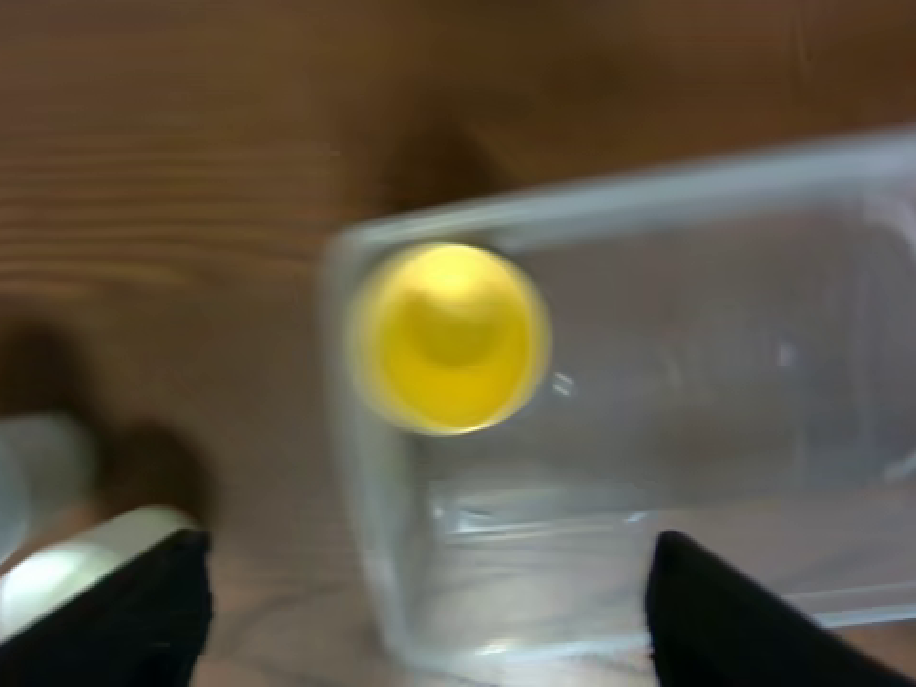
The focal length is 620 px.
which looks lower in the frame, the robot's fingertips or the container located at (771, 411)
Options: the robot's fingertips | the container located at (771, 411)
the robot's fingertips

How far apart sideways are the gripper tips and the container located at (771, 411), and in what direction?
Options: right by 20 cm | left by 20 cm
right by 20 cm

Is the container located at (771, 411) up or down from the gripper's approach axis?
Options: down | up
down

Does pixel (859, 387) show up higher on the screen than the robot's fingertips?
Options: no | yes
yes

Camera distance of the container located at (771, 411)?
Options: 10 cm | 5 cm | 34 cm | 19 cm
34 cm

